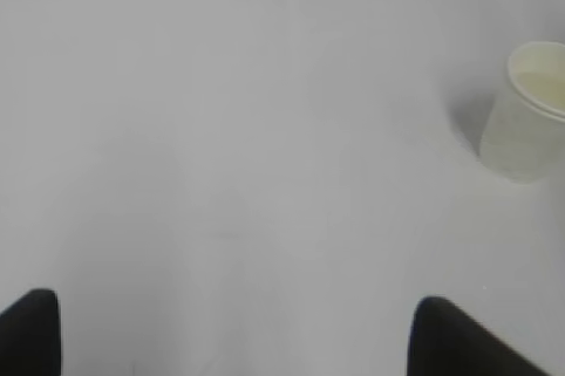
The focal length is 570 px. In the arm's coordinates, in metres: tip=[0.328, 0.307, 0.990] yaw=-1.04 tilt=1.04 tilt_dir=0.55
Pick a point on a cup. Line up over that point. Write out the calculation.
Cup: pixel (542, 111)
Where the gripper would land: below the image
Offset right in the image ≈ 0.193 m
Offset up in the image ≈ 0.217 m
Image right, in the arm's axes = (cos(yaw), sin(yaw)) = (cos(-1.04), sin(-1.04)) = (0.506, -0.862)
Image up, in the arm's axes = (-sin(yaw), cos(yaw)) = (0.862, 0.506)
Move = offset right * image right + offset up * image up = 0.193 * (0.506, -0.862) + 0.217 * (0.862, 0.506) = (0.285, -0.057) m
Target = tip + move = (0.328, 0.307) + (0.285, -0.057) = (0.613, 0.250) m
Length of the move = sqrt(0.285^2 + (-0.057)^2) = 0.291 m
Lined up before the move (within 0.02 m)? 0.291 >= 0.02, so no
